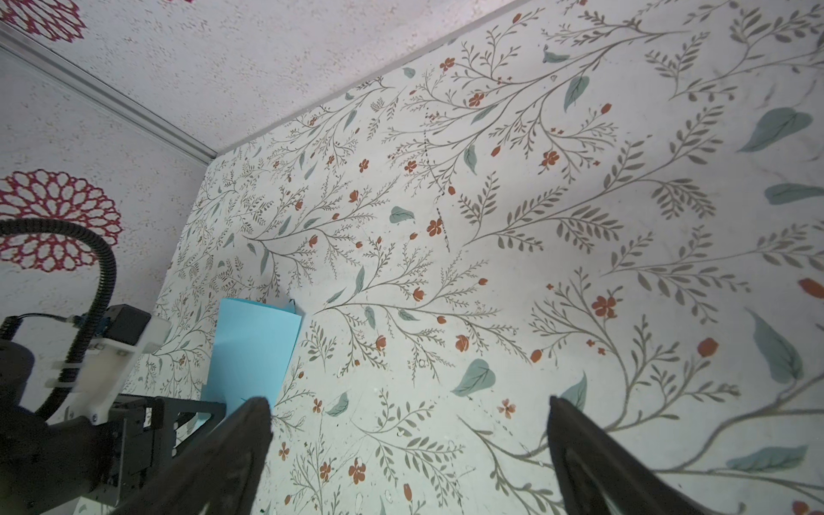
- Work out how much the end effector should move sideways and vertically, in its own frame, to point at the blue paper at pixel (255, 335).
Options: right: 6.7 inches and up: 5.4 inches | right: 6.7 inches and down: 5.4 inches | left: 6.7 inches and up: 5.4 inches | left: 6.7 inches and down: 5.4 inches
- left: 6.7 inches and down: 5.4 inches
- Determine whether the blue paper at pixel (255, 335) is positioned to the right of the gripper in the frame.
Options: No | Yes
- No
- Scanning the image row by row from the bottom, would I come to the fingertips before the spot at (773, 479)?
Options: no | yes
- no
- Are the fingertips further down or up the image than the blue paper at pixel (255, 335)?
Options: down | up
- down
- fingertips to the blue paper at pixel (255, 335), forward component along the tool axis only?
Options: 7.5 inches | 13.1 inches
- 7.5 inches
